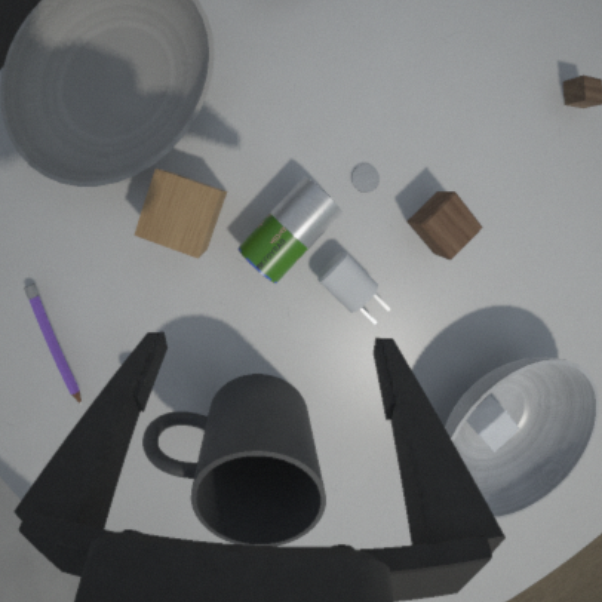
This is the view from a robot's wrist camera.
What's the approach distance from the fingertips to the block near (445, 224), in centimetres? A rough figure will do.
Measured along the approach axis, the fingertips are short of the block near (445, 224) by 13 cm.

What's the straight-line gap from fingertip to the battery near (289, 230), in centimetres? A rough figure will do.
The separation between the fingertips and the battery near (289, 230) measures 12 cm.

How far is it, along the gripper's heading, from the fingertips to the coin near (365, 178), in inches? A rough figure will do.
The forward offset of the coin near (365, 178) from the gripper's fingertips along the approach axis is 6 in.

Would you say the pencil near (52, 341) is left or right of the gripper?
The pencil near (52, 341) lies to the gripper's left.

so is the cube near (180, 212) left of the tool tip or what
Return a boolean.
true

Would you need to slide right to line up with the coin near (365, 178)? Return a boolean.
true

